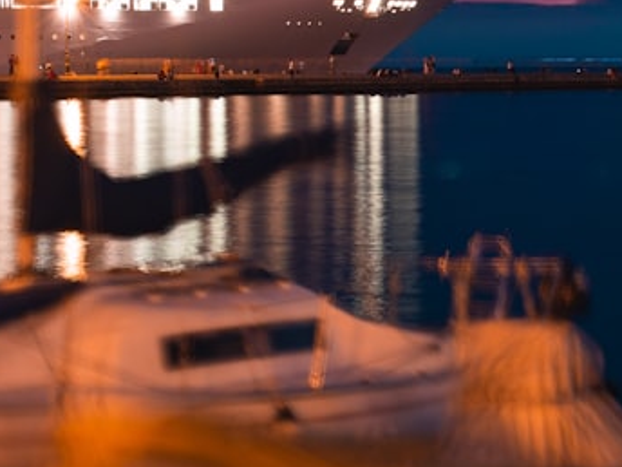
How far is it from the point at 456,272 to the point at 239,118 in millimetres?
53477

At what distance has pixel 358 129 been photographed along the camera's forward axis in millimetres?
62896

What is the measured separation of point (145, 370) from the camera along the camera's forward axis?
10628 millimetres

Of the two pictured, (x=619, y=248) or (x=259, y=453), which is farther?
(x=619, y=248)

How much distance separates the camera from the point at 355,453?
9.72 meters

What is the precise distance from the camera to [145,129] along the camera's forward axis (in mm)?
60106

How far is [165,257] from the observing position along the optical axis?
2638cm

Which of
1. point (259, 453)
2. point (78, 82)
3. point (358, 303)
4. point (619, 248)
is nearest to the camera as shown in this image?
point (259, 453)

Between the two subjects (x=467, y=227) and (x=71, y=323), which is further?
(x=467, y=227)

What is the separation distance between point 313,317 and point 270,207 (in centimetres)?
2325

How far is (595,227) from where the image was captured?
33758mm

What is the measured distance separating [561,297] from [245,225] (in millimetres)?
21058

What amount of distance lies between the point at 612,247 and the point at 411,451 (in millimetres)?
20856

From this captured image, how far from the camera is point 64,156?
12.7 meters

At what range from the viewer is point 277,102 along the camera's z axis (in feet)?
257

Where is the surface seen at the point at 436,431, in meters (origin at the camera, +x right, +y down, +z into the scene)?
(0.80, 1.26, 10.82)

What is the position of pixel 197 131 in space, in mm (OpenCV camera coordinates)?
(-3896, -3539, 58546)

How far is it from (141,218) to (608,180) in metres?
32.9

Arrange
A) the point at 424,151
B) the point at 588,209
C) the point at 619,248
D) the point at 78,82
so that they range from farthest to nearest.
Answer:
the point at 78,82 > the point at 424,151 > the point at 588,209 > the point at 619,248

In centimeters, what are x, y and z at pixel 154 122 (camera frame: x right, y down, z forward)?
(-593, -424, 6444)

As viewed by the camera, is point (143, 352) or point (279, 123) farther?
point (279, 123)

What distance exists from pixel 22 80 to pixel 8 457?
10.3 feet

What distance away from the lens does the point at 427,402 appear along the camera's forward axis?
36.1 feet
